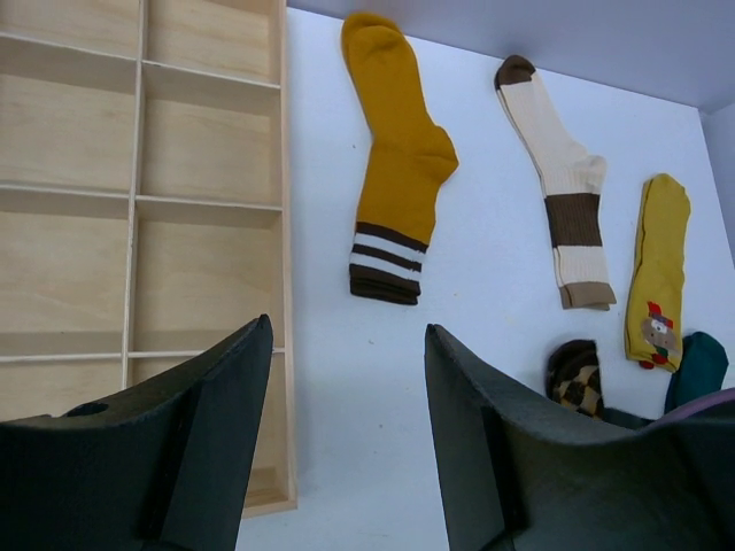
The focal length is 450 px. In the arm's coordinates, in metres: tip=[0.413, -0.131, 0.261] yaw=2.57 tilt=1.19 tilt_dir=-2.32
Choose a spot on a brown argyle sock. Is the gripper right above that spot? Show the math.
Brown argyle sock: at (572, 370)
Going straight down, the gripper lands at: (238, 370)
Error right in the image ~ 0.349 m
Error up in the image ~ 0.013 m
Image right, in the arm's axes = (cos(yaw), sin(yaw)) = (cos(2.57), sin(2.57)) = (-0.841, 0.541)
Image up, in the arm's axes = (-sin(yaw), cos(yaw)) = (-0.541, -0.841)
Move = error right * image right + error up * image up = 0.349 * (-0.841, 0.541) + 0.013 * (-0.541, -0.841) = (-0.301, 0.178) m
Target = tip + move = (0.413, -0.131) + (-0.301, 0.178) = (0.112, 0.047) m
Length of the move = sqrt((-0.301)**2 + 0.178**2) = 0.350 m
Lined up (within 0.02 m)? 0.350 >= 0.02, so no
